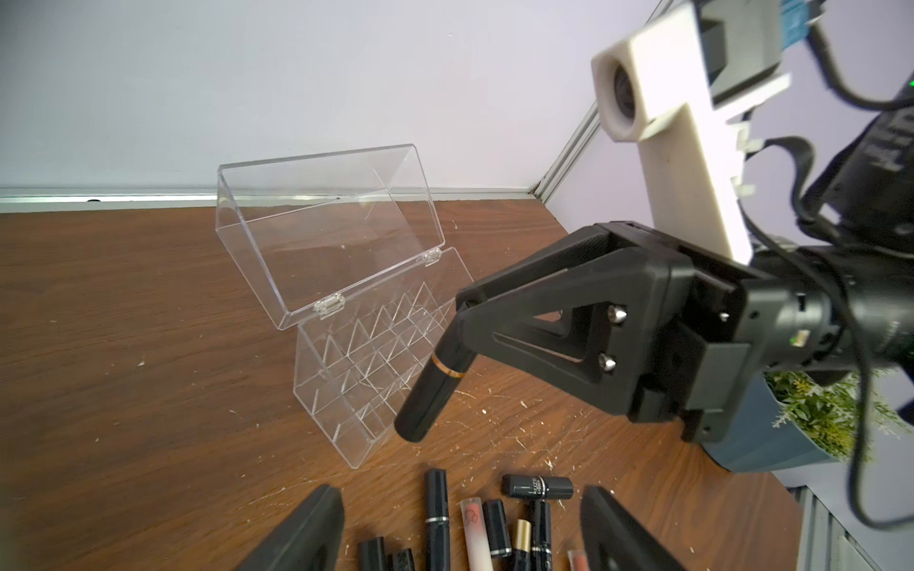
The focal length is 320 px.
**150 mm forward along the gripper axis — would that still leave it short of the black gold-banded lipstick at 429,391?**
No

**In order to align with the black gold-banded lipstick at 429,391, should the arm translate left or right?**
Should be left.

